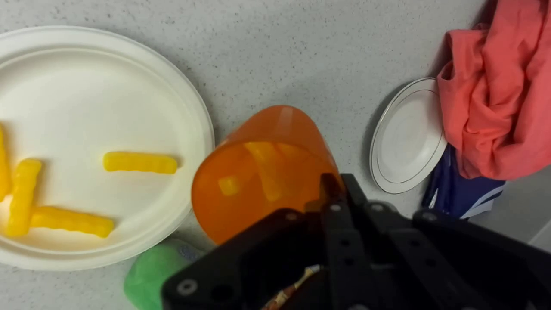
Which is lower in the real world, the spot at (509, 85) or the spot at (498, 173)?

The spot at (509, 85).

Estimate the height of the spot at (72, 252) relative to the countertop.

About 0.016 m.

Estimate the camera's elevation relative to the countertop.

About 0.257 m.

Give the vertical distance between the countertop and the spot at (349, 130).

About 0.000 m.

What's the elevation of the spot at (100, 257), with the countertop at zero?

About 0.018 m.

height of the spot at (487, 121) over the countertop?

About 0.039 m.

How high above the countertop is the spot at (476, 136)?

About 0.033 m.

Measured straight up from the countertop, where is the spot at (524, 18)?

About 0.023 m.

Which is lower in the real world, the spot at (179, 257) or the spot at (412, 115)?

The spot at (412, 115).

